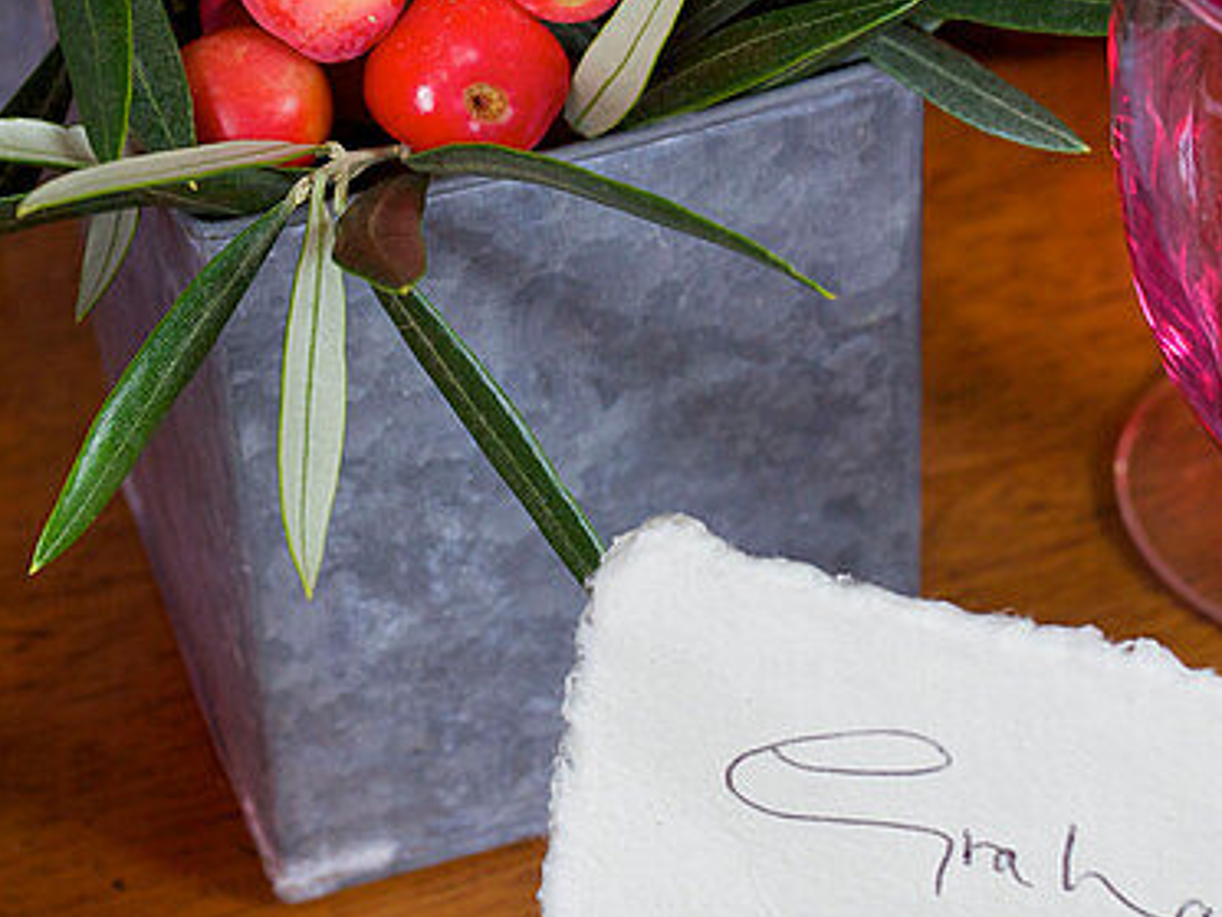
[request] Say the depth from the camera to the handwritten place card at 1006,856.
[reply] Around 42.3 cm
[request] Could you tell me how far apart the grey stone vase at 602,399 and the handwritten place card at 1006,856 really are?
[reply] Around 8.0 cm
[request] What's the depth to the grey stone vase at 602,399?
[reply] Around 48.7 cm
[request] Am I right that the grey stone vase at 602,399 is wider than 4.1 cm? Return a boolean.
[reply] True
